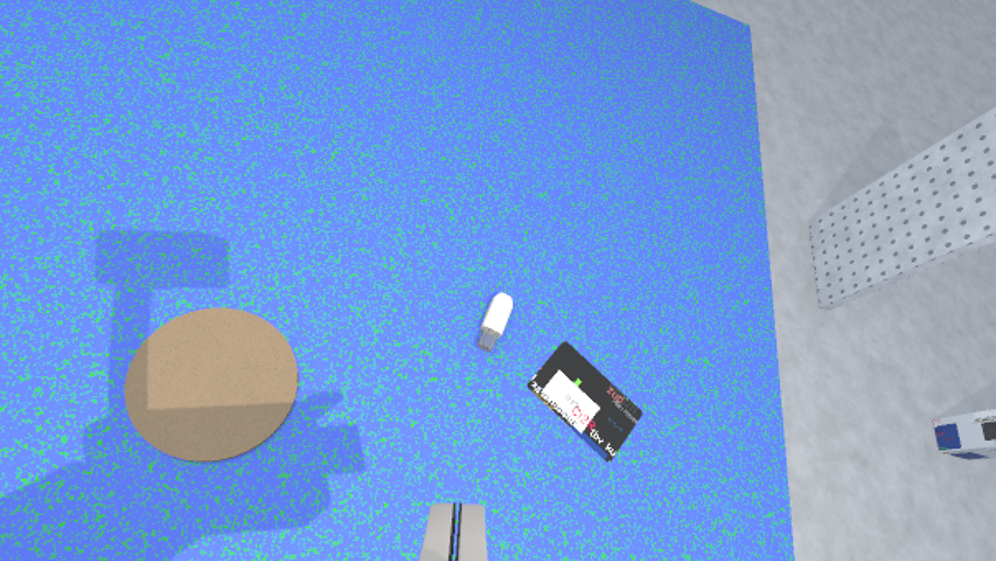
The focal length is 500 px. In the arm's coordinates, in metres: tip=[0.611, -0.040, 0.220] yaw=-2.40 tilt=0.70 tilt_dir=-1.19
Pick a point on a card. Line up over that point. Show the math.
Card: pixel (586, 400)
Spot straight below the gripper: (385, 514)
Gap right in the picture: about 0.151 m
Gap up in the picture: about 0.086 m
Picture right, in the arm's axes = (cos(yaw), sin(yaw)) = (cos(-2.40), sin(-2.40)) = (-0.737, -0.675)
Picture up, in the arm's axes = (-sin(yaw), cos(yaw)) = (0.675, -0.737)
Move = gap right * picture right + gap up * picture up = 0.151 * (-0.737, -0.675) + 0.086 * (0.675, -0.737) = (-0.053, -0.165) m
Goal = tip + move = (0.611, -0.040) + (-0.053, -0.165) = (0.558, -0.205) m
Distance to move = sqrt((-0.053)^2 + (-0.165)^2) = 0.173 m
Lined up before the move (within 0.02 m)? 0.173 >= 0.02, so no
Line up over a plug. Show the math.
Plug: pixel (495, 320)
Spot straight below the gripper: (385, 514)
Gap right in the picture: about 0.072 m
Gap up in the picture: about 0.140 m
Picture right, in the arm's axes = (cos(yaw), sin(yaw)) = (cos(-2.40), sin(-2.40)) = (-0.737, -0.675)
Picture up, in the arm's axes = (-sin(yaw), cos(yaw)) = (0.675, -0.737)
Move = gap right * picture right + gap up * picture up = 0.072 * (-0.737, -0.675) + 0.140 * (0.675, -0.737) = (0.041, -0.152) m
Goal = tip + move = (0.611, -0.040) + (0.041, -0.152) = (0.652, -0.192) m
Distance to move = sqrt(0.041^2 + (-0.152)^2) = 0.157 m
Lined up before the move (within 0.02 m)? 0.157 >= 0.02, so no
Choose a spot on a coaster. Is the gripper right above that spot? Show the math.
Coaster: pixel (211, 385)
Spot straight below the gripper: (385, 514)
Gap right in the picture: about -0.117 m
Gap up in the picture: about 0.076 m
Picture right, in the arm's axes = (cos(yaw), sin(yaw)) = (cos(-2.40), sin(-2.40)) = (-0.737, -0.675)
Picture up, in the arm's axes = (-sin(yaw), cos(yaw)) = (0.675, -0.737)
Move = gap right * picture right + gap up * picture up = -0.117 * (-0.737, -0.675) + 0.076 * (0.675, -0.737) = (0.138, 0.023) m
Goal = tip + move = (0.611, -0.040) + (0.138, 0.023) = (0.749, -0.017) m
Distance to move = sqrt(0.138^2 + 0.023^2) = 0.140 m
Lined up (within 0.02 m)? 0.140 >= 0.02, so no
